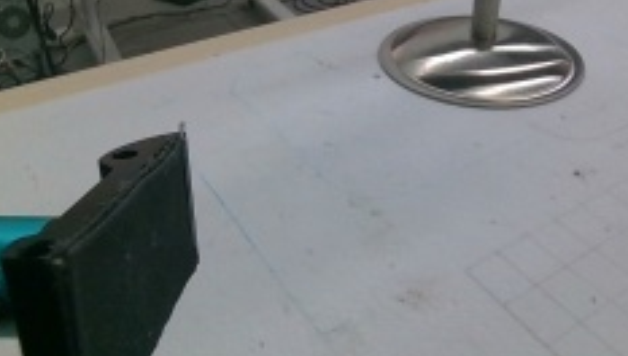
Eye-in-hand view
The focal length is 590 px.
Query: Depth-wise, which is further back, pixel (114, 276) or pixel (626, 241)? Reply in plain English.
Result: I think pixel (626, 241).
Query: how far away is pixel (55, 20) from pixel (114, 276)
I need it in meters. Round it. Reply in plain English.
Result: It's about 2.23 meters.
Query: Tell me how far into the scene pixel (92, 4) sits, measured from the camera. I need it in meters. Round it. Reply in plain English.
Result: It's roughly 1.86 meters from the lens.
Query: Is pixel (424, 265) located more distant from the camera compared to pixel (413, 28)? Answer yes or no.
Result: No.
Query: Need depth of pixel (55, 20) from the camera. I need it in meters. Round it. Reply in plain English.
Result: Roughly 2.05 meters.
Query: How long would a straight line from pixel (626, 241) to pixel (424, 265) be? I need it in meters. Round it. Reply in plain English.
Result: Roughly 0.10 meters in a straight line.
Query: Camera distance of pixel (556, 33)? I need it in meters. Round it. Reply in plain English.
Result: The depth is 0.45 meters.
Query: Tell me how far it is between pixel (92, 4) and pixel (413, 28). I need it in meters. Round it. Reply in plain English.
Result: Straight line: 1.65 meters.
